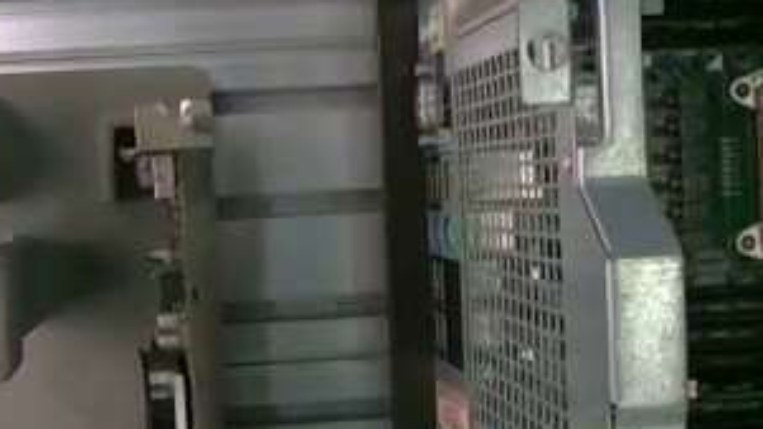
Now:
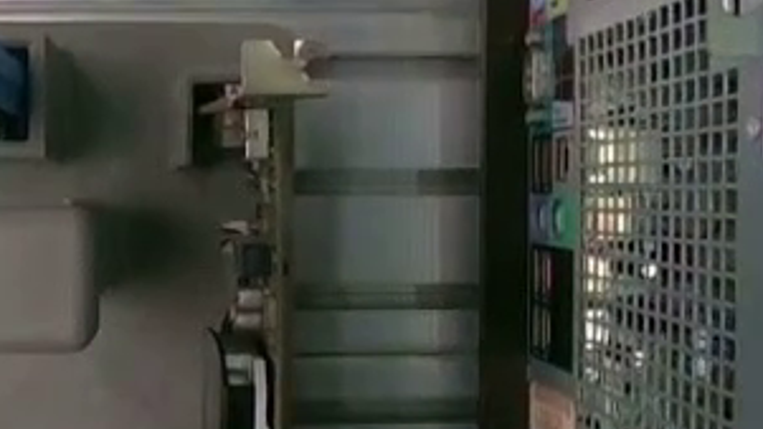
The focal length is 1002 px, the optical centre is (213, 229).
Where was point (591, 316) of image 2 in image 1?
[474, 320]
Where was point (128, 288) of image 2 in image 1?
[69, 313]
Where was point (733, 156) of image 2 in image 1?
[556, 185]
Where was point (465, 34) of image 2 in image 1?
[366, 65]
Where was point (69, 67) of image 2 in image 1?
[5, 115]
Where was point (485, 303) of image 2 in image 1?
[392, 310]
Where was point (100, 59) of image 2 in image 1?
[33, 106]
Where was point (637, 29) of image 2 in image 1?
[491, 69]
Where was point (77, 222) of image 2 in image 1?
out of view
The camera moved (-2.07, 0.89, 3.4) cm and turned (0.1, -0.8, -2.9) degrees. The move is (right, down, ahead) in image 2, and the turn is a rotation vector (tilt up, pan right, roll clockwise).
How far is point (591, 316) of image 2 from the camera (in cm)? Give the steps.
Match in image 1: (474, 320)
Lens distortion: small
Without the rotation = (474, 320) rotated by (-0.1, 0.8, 2.9) degrees = (484, 336)
Shift in x = 484 - 591 = -107 px
Pixels from centre = 484 - 213 = 271 px
Depth = (focal length × move right - pixels from centre × move ahead) / shift = (1002 × (-2.07) - 271 × 3.4) / (-107) = (-2074.14 - 921.4) / (-107) = -2995.54 / (-107) = 28.0 cm
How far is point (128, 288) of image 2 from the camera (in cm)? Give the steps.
Match in image 1: (69, 313)
Lens distortion: small
Without the rotation = (69, 313) rotated by (-0.1, 0.8, 2.9) degrees = (79, 308)
Shift in x = 79 - 128 = -49 px
Pixels from centre = 79 - 213 = -134 px
Depth = (focal length × move right - pixels from centre × move ahead) / shift = (1002 × (-2.07) - (-134) × 3.4) / (-49) = (-2074.14 - (-455.6)) / (-49) = -1618.54 / (-49) = 33.0 cm
